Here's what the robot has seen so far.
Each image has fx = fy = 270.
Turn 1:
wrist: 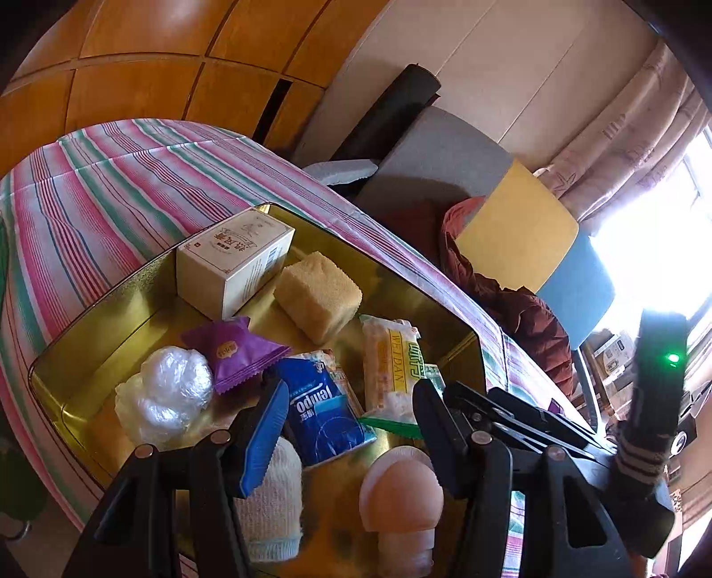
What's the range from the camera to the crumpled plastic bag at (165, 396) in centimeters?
11 centimeters
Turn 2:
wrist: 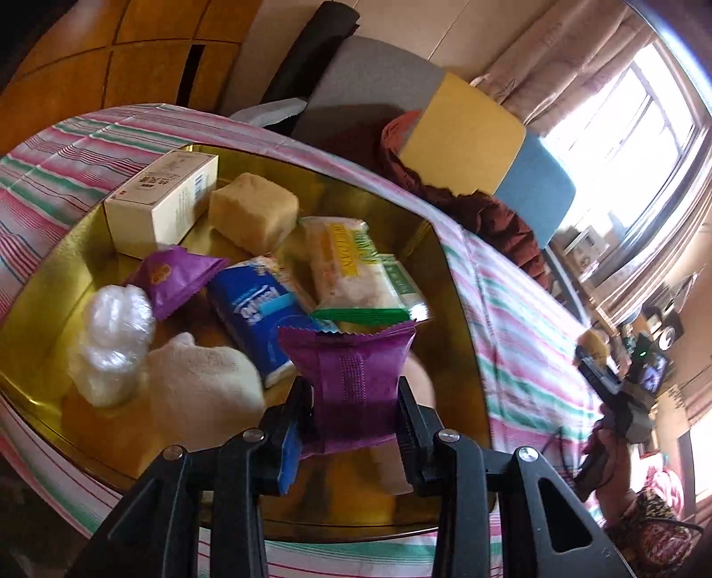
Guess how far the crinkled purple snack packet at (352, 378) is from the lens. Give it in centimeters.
10 centimeters
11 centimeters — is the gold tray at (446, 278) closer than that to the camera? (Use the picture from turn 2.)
No
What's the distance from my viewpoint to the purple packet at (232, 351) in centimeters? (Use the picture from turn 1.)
15 centimeters
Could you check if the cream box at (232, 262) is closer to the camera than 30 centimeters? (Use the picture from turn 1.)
Yes
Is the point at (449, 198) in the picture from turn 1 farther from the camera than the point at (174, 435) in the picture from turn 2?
Yes
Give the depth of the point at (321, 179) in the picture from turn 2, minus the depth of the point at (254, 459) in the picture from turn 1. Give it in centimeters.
18 centimeters
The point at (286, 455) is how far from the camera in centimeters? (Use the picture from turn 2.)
7 centimeters
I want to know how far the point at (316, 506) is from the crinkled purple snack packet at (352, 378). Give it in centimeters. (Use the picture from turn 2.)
9 centimeters
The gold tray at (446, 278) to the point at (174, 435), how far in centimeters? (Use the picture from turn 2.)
22 centimeters
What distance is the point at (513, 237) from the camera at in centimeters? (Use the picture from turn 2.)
61 centimeters
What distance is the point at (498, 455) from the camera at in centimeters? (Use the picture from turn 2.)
7 centimeters
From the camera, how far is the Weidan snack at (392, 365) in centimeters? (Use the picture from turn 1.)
19 centimeters
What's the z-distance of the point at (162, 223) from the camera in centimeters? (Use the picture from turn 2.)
15 centimeters
